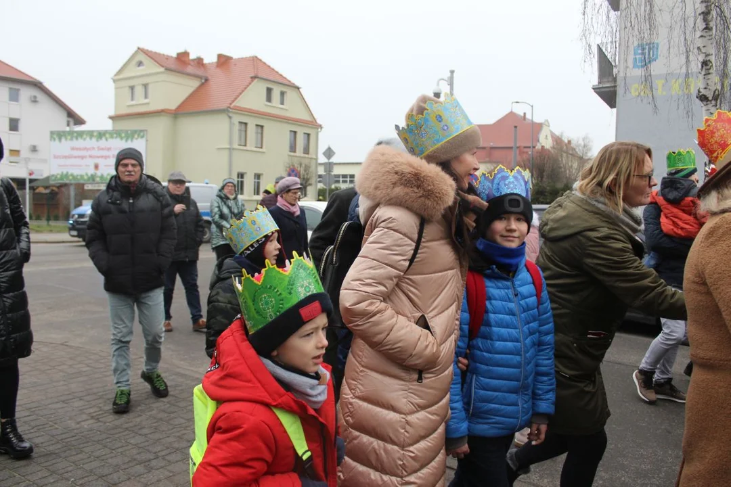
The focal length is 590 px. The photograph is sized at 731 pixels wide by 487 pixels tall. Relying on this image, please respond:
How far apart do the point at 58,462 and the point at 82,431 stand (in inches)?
20.0

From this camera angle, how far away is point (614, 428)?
4559 mm

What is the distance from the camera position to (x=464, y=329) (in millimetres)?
2504

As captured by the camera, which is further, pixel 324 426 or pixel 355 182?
pixel 355 182

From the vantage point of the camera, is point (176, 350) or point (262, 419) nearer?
point (262, 419)

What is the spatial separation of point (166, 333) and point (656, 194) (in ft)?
19.4

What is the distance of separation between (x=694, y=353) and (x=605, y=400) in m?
1.08

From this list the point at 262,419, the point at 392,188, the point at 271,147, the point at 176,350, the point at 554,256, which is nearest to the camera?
the point at 262,419

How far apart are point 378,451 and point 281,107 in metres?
45.7

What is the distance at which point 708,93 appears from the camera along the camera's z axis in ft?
25.1

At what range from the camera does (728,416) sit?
1922 millimetres

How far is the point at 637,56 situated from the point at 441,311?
11.0 meters

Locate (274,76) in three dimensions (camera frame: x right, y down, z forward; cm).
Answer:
(-707, -1301, 4612)

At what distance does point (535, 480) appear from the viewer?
12.3ft

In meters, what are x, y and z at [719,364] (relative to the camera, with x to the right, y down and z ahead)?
(1.15, 0.39, 1.93)

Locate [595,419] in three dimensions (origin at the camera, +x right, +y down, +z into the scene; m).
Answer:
(1.11, 0.85, 2.87)

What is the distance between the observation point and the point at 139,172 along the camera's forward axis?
15.9 ft

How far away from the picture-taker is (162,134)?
4412cm

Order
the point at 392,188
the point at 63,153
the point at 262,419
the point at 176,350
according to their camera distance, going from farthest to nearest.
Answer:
1. the point at 63,153
2. the point at 176,350
3. the point at 392,188
4. the point at 262,419

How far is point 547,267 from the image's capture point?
3.04 m

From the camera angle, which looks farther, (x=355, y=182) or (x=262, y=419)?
(x=355, y=182)

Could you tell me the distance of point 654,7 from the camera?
8930 mm

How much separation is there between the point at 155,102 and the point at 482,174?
46.2 metres
